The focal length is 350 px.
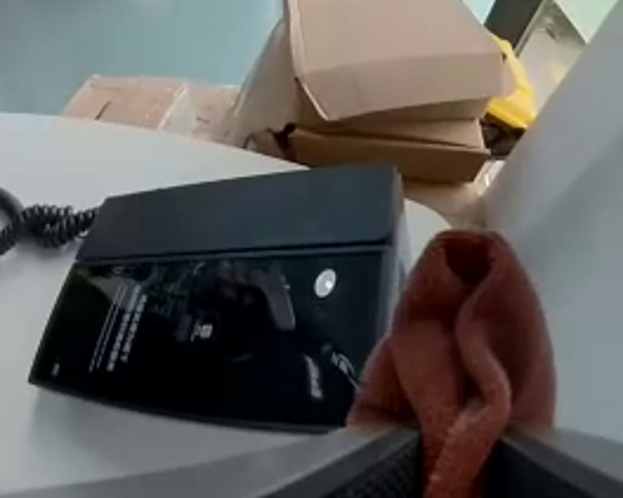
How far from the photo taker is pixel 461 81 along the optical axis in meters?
0.270

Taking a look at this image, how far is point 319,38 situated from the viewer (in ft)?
1.052

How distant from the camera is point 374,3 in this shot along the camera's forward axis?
343 mm

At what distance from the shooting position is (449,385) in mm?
95

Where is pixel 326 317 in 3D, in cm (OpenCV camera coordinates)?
(0.5, 2.6, 13.6)

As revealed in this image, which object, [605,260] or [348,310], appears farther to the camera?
[605,260]

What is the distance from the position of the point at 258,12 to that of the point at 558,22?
1.663 m

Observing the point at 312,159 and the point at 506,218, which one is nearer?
the point at 506,218

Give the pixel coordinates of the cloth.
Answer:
[454, 402]

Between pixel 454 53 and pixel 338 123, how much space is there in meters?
0.123

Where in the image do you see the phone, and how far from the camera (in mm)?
[227,296], 159 mm

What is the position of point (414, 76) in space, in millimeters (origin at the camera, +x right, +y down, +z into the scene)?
(79, -147, 275)

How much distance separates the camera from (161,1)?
1998 mm

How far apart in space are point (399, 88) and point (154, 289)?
23.2cm

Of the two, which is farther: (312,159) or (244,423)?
(312,159)

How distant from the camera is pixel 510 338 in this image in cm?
9.7

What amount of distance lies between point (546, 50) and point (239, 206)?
45.20 inches

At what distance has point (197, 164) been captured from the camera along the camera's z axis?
29.5cm

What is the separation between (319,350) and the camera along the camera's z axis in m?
0.131
